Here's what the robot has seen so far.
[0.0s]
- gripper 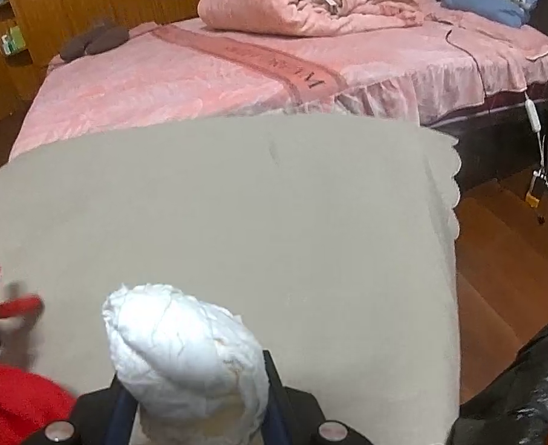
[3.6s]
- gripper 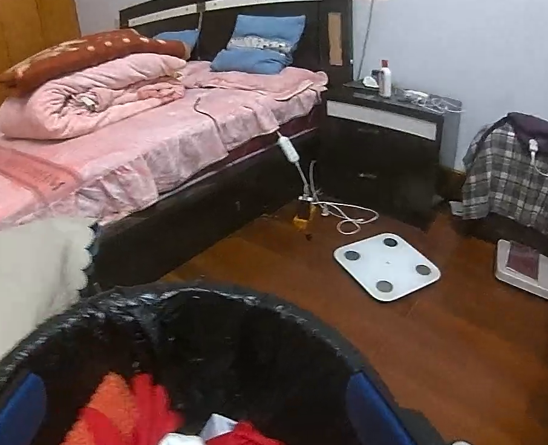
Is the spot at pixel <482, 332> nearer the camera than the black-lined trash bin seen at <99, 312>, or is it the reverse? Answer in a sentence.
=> Between the black-lined trash bin seen at <99, 312> and the spot at pixel <482, 332>, the nearer to the camera turns out to be the black-lined trash bin seen at <99, 312>.
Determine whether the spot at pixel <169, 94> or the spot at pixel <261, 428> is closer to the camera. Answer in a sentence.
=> Looking at the spot at pixel <169, 94> and the spot at pixel <261, 428>, the camera sits closer to the spot at pixel <261, 428>.
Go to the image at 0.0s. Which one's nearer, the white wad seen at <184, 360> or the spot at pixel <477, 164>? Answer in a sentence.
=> Of the white wad seen at <184, 360> and the spot at pixel <477, 164>, nearest the camera position is the white wad seen at <184, 360>.
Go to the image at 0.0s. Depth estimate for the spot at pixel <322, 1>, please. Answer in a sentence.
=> The image puts the spot at pixel <322, 1> at a depth of 97.0 cm.
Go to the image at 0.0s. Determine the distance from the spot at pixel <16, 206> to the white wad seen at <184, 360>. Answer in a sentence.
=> As the crow flies, the spot at pixel <16, 206> to the white wad seen at <184, 360> is 37.1 cm.
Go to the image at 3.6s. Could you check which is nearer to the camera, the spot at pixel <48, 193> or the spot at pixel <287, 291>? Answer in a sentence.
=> Between the spot at pixel <48, 193> and the spot at pixel <287, 291>, the one more in the foreground is the spot at pixel <48, 193>.
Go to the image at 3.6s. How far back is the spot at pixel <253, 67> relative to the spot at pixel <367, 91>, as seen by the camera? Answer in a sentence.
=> The depth offset of the spot at pixel <253, 67> relative to the spot at pixel <367, 91> is 21.0 cm.
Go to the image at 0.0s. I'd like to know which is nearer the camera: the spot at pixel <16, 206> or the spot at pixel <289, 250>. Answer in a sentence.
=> Of the two, the spot at pixel <16, 206> and the spot at pixel <289, 250>, the one nearest the camera is the spot at pixel <289, 250>.
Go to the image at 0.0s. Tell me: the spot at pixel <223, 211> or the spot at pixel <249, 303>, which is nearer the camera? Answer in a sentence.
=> Comparing how far the spot at pixel <223, 211> and the spot at pixel <249, 303> are from the camera, the nearer is the spot at pixel <249, 303>.
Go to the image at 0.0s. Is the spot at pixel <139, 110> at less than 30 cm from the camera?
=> no
